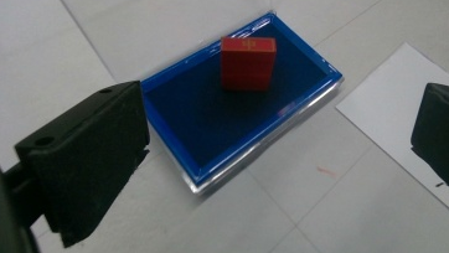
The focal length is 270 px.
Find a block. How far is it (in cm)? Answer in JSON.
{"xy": [247, 65], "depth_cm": 16.7}
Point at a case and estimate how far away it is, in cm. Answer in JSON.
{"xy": [186, 146], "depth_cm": 16.8}
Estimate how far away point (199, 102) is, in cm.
18.4
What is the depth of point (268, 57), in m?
0.162
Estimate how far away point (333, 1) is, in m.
0.269
